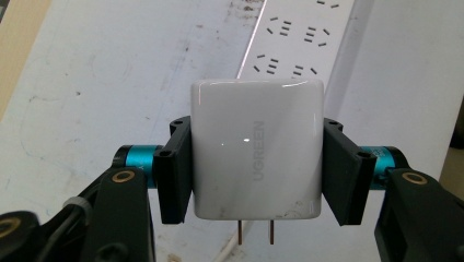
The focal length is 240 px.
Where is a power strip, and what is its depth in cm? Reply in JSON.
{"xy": [299, 32], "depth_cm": 23.8}
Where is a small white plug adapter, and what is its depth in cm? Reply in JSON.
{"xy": [256, 117], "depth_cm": 7.3}
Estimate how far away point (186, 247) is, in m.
0.26
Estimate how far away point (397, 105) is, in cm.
24.4
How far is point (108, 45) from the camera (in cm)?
29.9
